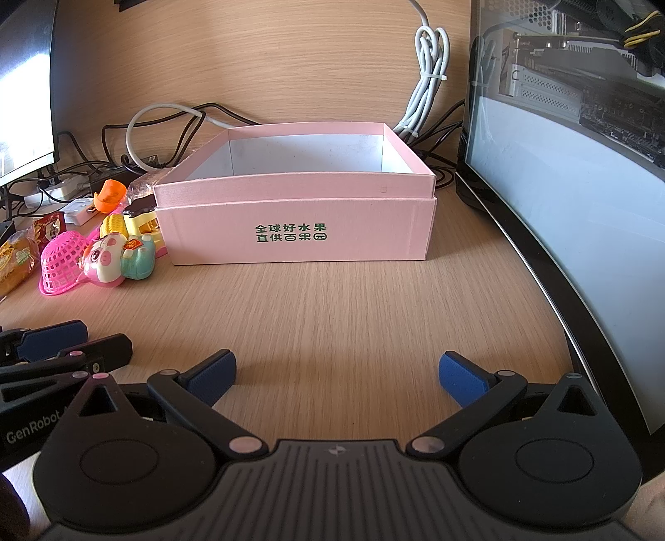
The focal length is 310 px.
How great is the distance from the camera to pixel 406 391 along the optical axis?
146 mm

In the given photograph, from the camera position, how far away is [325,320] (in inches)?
7.22

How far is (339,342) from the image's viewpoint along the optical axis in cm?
17.0

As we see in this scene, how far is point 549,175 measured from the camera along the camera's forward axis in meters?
0.169

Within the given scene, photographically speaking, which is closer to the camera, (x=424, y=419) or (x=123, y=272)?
(x=424, y=419)

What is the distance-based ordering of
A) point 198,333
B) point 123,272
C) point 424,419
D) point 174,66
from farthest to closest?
point 174,66 > point 123,272 > point 198,333 > point 424,419

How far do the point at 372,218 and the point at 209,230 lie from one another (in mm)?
115

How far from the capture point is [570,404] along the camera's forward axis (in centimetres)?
6.9

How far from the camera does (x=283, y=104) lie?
0.368 metres

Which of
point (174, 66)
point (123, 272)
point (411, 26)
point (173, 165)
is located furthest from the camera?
point (173, 165)

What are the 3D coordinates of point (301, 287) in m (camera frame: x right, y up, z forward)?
(-0.023, -0.003, 0.206)

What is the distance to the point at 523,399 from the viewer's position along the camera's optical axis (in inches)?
2.82

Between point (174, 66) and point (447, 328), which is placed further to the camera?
point (174, 66)

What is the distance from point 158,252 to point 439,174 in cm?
33.6

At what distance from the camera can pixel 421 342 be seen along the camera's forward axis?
0.170m

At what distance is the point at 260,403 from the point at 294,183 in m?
0.132

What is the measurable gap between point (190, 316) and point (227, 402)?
0.230 feet

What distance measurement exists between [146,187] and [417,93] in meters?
0.330

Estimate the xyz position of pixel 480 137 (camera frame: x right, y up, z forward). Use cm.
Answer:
(15.1, 15.3, 27.9)

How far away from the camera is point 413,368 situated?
0.156m

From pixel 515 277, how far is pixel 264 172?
302 millimetres

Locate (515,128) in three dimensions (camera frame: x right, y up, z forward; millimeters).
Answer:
(149, 128, 205)

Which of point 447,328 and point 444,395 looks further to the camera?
point 447,328
